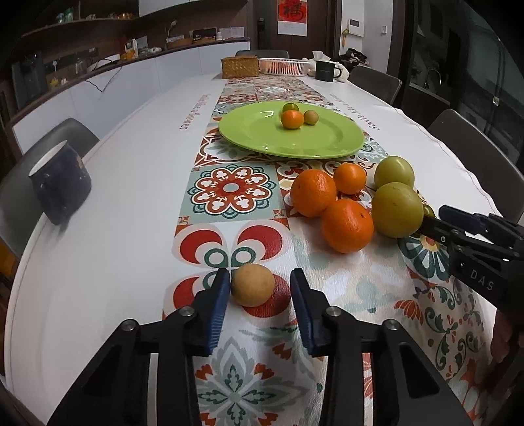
<question>If a cord tied at the lens exactly reached the small tan fruit near 253,281, would it be too short for the black mug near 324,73?</question>
<answer>yes</answer>
<question>If the image is revealed gradually from the bottom up, which of the small tan fruit near 253,281 or the black mug appears last?</question>
<answer>the black mug</answer>
